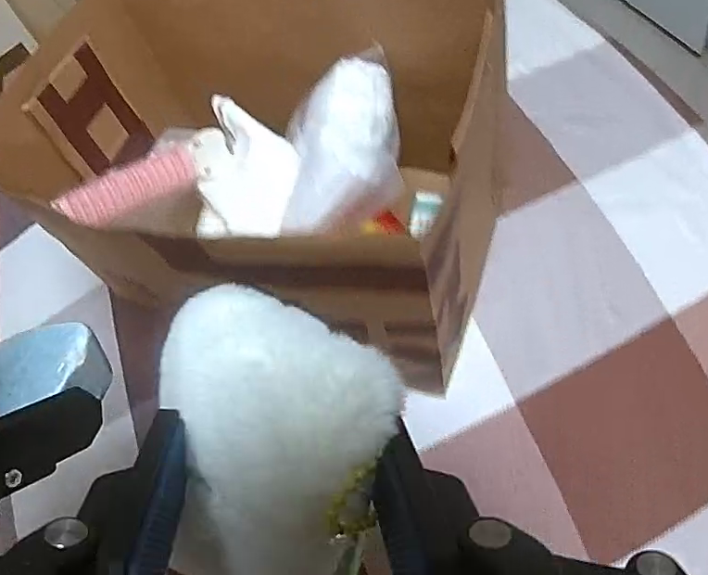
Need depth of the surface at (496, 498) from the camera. 0.267 m
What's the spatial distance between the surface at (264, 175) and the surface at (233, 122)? 0.042 m
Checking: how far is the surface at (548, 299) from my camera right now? 0.310 m
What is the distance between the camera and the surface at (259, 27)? 0.281 m
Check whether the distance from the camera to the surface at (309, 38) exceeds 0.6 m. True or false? false
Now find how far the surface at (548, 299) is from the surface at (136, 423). 0.253 m
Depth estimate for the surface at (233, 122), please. 0.296 m
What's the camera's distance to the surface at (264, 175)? 0.280 m
